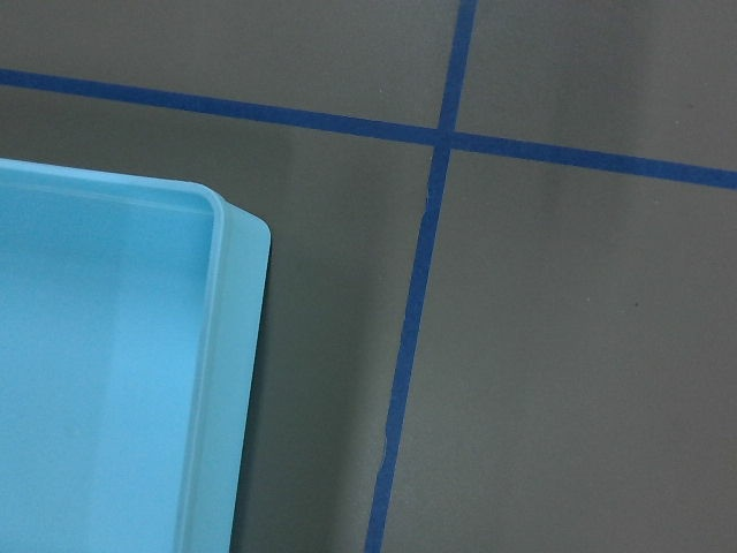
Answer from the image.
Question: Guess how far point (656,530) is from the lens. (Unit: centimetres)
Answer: It's 32.2 cm away.

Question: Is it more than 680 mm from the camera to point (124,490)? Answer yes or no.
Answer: No

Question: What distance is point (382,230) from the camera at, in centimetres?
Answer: Close to 33.1 cm.

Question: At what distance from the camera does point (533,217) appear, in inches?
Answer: That's 12.7 in.

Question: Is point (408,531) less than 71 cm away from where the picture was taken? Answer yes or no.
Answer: Yes

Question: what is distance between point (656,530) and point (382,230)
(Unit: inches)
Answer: About 9.8 in, straight-line.

